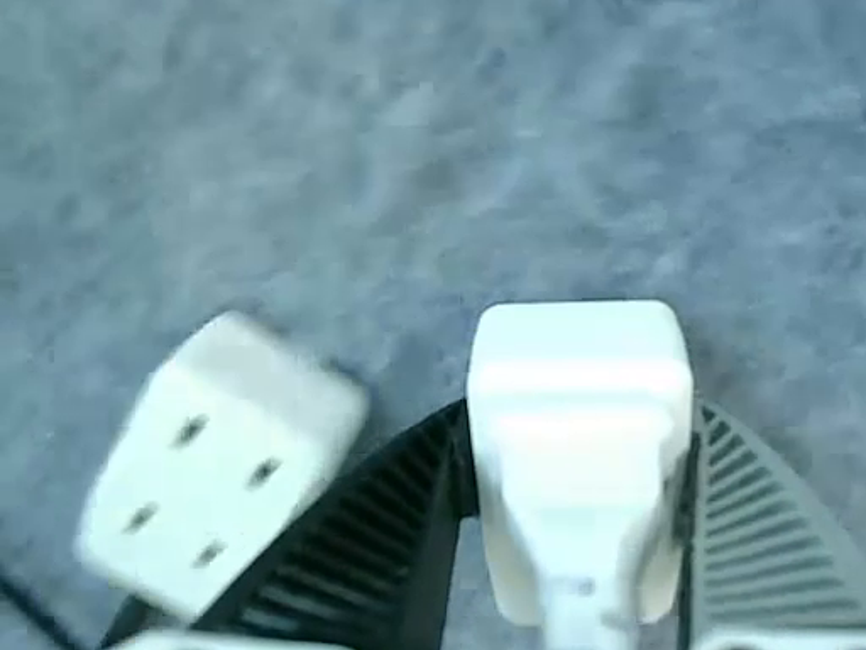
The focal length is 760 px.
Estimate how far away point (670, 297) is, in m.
0.122
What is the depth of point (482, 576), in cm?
14.4
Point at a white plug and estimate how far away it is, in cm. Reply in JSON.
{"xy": [579, 439], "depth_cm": 10.7}
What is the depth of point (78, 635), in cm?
16.1
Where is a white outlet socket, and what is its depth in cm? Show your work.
Position in the image: (212, 461)
Edges: (138, 596), (290, 348)
Size in pixels = √((290 − 138)² + (596 − 348)²) = 291 px
Physical size ≈ 5.1 cm
Depth = focal length × physical size / size in pixels = 760 × 5.1 / 291 = 13.3 cm
